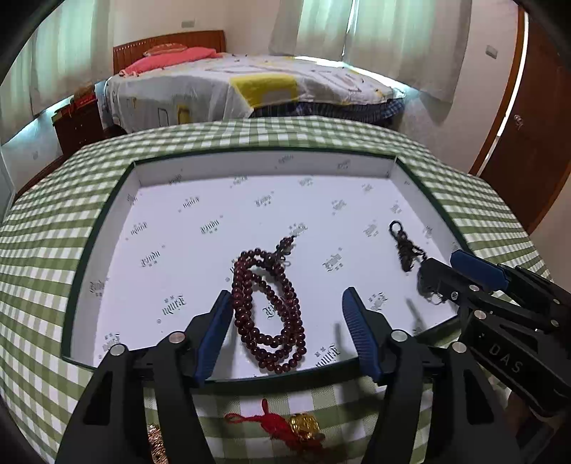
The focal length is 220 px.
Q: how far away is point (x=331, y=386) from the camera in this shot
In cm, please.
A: 11.3 cm
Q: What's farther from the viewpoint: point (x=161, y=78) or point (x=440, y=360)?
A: point (x=161, y=78)
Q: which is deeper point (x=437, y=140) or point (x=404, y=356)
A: point (x=437, y=140)
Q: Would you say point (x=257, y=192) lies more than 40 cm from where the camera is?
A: no
